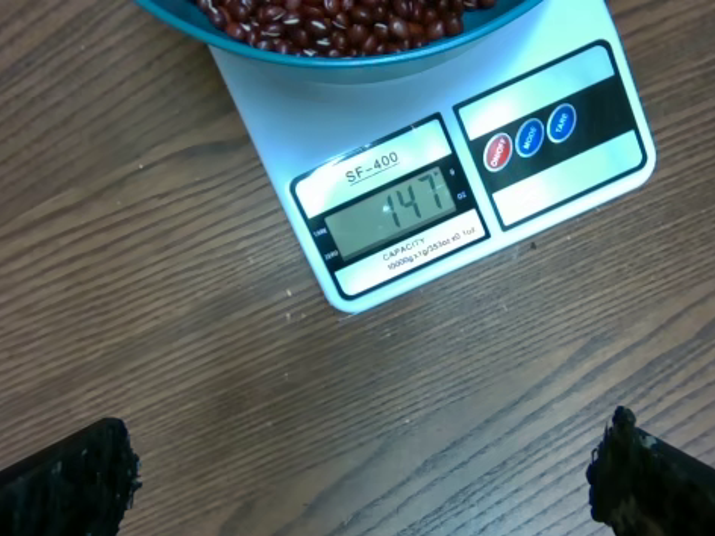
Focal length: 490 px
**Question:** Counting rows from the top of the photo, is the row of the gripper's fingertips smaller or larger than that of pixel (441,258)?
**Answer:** larger

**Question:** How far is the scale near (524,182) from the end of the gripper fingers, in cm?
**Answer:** 14.7 centimeters

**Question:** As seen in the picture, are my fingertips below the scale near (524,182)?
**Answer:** yes

